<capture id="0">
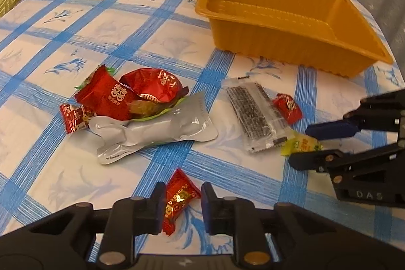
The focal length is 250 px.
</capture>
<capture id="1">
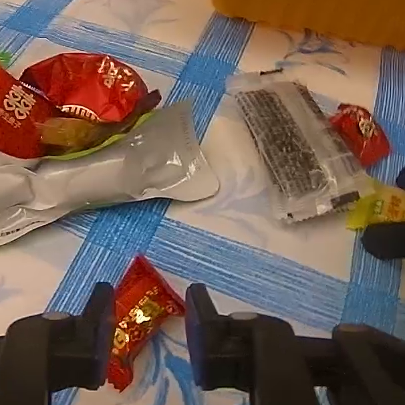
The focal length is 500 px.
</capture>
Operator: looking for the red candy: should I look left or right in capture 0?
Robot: right
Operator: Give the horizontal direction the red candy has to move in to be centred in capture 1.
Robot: left
